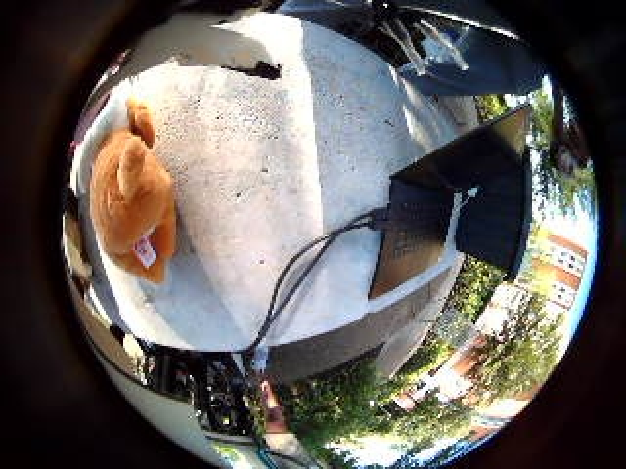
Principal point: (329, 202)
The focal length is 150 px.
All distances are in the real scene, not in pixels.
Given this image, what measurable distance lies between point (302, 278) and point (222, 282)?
10.2 centimetres

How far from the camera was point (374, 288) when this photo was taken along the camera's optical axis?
10.10 inches

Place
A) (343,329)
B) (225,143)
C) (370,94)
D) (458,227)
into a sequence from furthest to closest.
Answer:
(343,329) → (458,227) → (370,94) → (225,143)

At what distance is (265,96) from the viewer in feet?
0.415

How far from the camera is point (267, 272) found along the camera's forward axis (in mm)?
170

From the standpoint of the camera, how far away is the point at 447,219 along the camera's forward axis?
36.4cm

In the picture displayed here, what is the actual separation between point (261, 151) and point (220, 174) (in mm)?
49

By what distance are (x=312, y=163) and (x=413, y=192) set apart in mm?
198

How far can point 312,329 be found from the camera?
0.765 ft

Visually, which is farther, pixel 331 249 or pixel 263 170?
pixel 331 249

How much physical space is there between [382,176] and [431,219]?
19.7cm

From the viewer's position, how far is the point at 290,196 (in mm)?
164

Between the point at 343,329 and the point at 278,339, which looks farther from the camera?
the point at 343,329

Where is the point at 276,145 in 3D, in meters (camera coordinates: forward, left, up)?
(0.145, 0.053, 0.078)

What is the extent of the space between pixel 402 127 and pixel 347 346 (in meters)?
1.729

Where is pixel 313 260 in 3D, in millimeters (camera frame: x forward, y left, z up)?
(188, 15, -57)

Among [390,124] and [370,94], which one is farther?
[390,124]

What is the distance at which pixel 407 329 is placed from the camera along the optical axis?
1834 mm

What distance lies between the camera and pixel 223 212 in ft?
0.440

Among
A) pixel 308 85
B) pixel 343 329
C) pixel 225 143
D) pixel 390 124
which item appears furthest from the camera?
pixel 343 329

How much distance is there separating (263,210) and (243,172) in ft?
0.146

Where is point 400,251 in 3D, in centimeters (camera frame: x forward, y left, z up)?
(26.6, -14.5, -6.6)

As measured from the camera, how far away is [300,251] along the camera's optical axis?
18.3cm
